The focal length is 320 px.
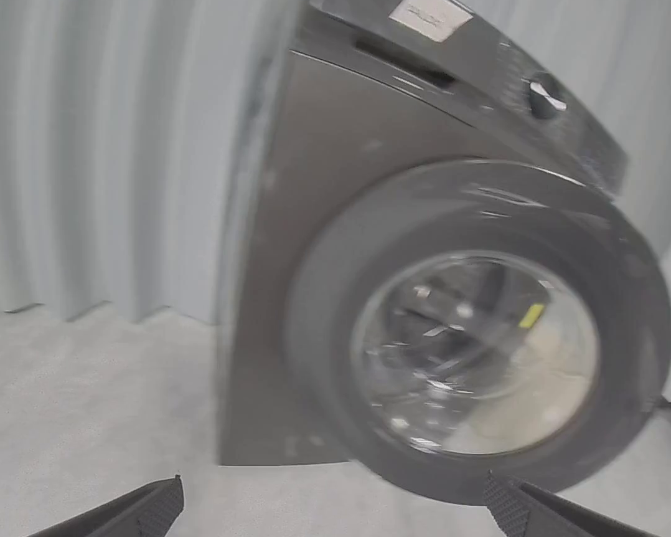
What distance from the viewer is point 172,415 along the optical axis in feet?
2.10

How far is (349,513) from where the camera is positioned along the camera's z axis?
22.08 inches

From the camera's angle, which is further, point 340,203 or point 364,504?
point 364,504

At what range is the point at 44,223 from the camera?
2.033 feet

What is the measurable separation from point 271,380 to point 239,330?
114 millimetres

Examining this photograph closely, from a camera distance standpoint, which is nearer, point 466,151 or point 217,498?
point 466,151

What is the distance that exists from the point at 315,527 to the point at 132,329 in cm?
72.9

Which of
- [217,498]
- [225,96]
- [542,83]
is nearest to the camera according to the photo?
[542,83]

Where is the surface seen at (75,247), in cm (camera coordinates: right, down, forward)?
(-67.3, -7.8, 70.3)

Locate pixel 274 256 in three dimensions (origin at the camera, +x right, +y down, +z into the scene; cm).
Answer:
(-7.2, -1.4, 37.7)

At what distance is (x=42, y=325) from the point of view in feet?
2.33

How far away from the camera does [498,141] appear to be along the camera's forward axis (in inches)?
14.65

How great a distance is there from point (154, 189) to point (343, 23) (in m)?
0.65

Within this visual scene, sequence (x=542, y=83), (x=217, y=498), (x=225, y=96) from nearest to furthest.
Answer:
(x=542, y=83)
(x=217, y=498)
(x=225, y=96)

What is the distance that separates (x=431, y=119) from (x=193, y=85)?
0.60 metres

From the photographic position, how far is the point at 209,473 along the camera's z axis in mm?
548

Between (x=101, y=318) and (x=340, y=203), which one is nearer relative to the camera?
(x=340, y=203)

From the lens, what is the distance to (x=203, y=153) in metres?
0.74

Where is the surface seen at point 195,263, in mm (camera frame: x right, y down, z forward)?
(-390, -20, 859)

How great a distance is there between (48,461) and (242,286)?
57.8cm

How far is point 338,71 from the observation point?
11.61 inches

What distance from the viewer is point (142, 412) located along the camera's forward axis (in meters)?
0.62

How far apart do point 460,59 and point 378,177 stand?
157 mm
